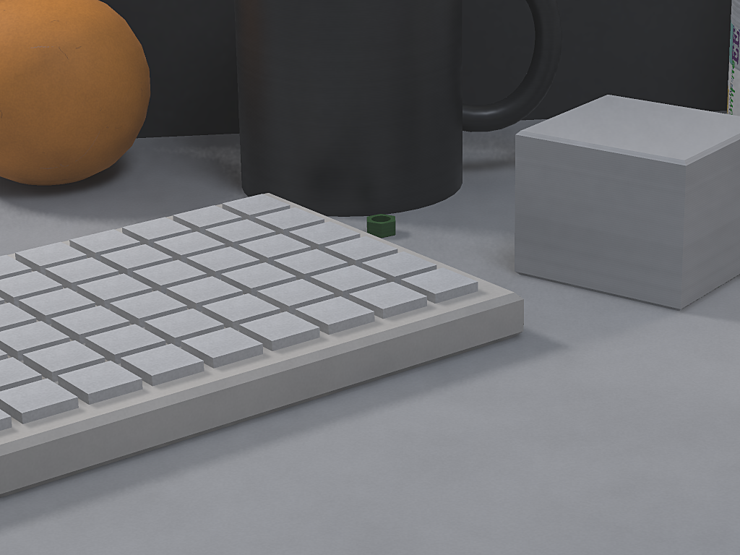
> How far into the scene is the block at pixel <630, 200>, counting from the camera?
61.2 centimetres
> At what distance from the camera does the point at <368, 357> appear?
56.1 centimetres
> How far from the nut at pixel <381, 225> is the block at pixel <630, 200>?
10.2 centimetres
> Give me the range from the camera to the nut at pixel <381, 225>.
68.1 centimetres
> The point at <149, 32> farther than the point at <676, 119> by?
15.0 centimetres
